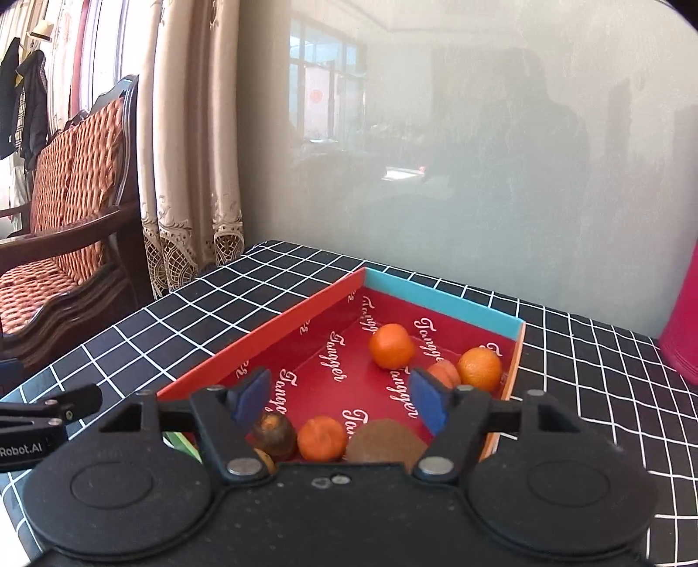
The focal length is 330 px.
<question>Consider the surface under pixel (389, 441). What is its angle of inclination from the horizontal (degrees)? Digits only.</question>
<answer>9</answer>
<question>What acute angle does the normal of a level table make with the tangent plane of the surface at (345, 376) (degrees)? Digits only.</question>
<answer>89</answer>
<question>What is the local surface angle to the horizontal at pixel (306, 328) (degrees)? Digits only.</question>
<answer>87</answer>
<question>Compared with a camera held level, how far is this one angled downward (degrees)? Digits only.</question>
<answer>27</answer>
